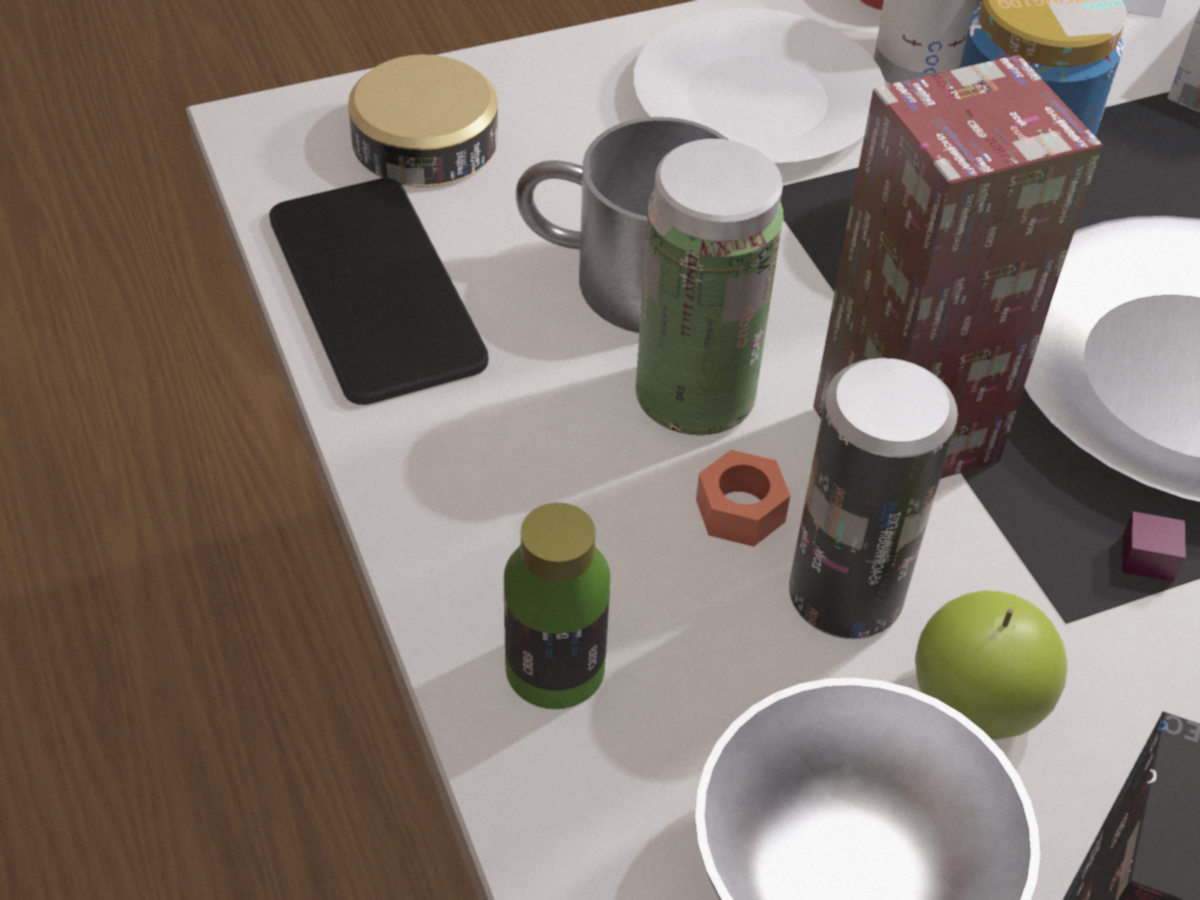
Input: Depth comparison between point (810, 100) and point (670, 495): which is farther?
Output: point (810, 100)
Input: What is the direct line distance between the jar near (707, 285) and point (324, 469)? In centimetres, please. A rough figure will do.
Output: 21
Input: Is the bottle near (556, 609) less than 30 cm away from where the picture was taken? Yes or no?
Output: no
